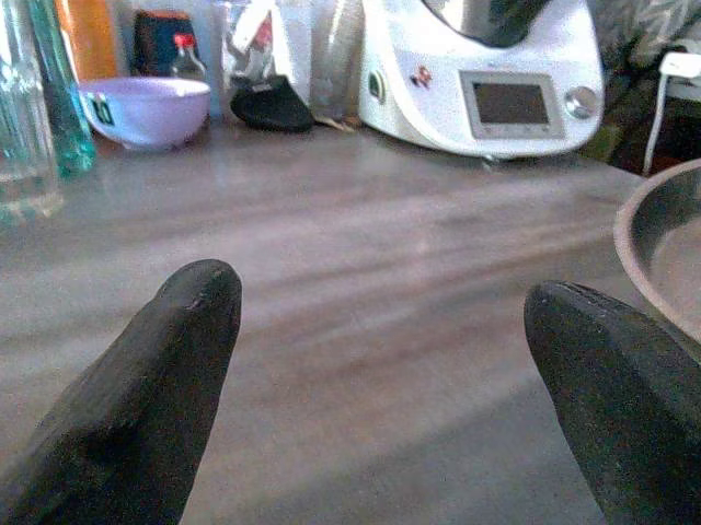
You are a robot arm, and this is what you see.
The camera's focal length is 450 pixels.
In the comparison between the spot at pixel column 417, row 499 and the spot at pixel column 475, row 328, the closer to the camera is the spot at pixel column 417, row 499.
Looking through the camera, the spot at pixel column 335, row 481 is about 14.1 cm away.
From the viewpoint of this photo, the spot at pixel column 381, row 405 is 17.0 cm away.
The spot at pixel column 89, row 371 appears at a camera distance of 6.3 cm.
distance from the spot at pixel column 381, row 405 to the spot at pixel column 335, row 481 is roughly 3.7 cm
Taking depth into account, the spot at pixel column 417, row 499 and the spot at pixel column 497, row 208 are 27.8 cm apart.
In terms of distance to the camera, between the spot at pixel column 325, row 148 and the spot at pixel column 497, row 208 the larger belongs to the spot at pixel column 325, row 148.
